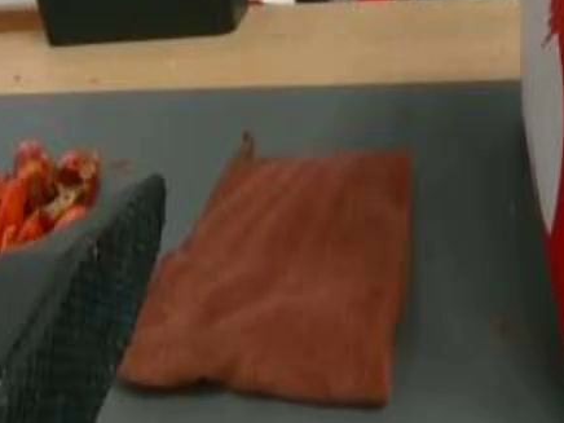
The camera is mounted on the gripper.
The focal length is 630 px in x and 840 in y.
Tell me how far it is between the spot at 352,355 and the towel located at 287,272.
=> 7 centimetres.
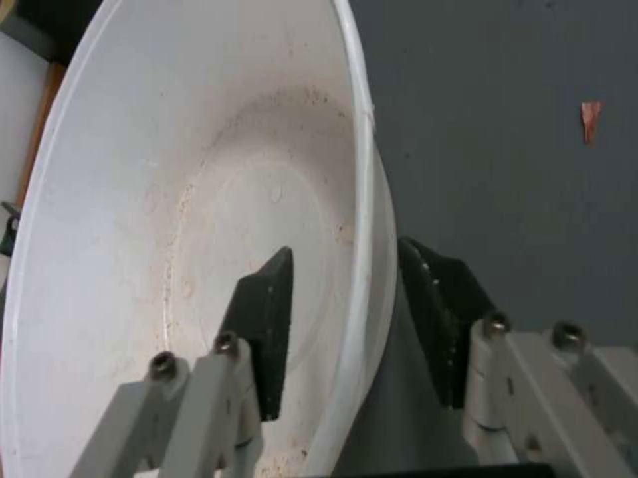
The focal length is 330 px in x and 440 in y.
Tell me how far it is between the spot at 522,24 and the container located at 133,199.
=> 26 centimetres.
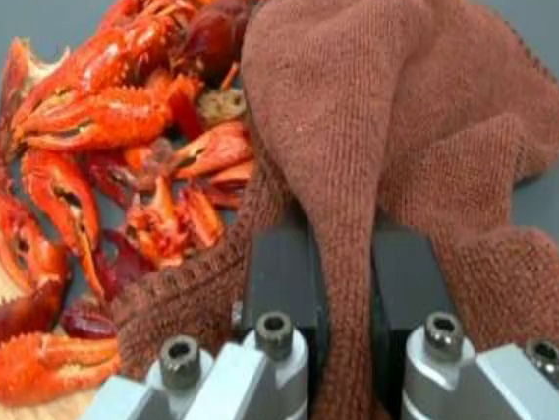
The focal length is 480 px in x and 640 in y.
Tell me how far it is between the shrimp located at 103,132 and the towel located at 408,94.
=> 11 centimetres.
